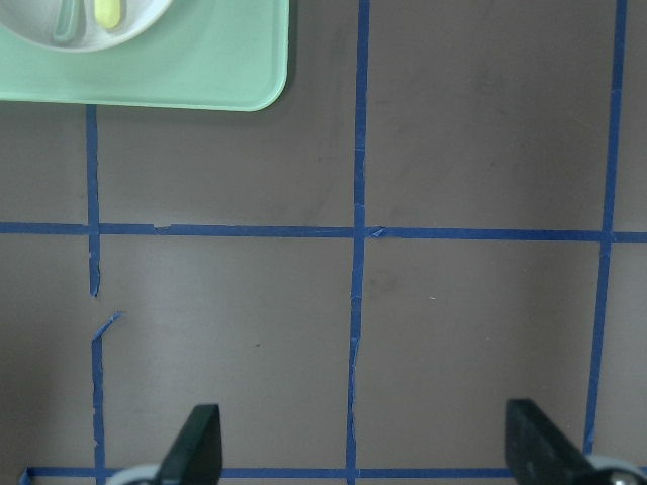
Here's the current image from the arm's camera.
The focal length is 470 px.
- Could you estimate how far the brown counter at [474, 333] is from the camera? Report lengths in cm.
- About 44.8cm.
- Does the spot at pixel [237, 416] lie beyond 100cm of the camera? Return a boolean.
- False
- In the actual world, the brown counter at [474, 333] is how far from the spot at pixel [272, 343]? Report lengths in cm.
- About 19.3cm.
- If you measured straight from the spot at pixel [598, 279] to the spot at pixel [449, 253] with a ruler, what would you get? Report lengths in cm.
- About 14.7cm.
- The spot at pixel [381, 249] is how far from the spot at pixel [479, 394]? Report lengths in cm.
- About 17.2cm.
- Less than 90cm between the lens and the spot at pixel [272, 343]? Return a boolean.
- True
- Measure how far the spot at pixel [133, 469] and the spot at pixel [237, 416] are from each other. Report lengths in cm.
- About 11.3cm.
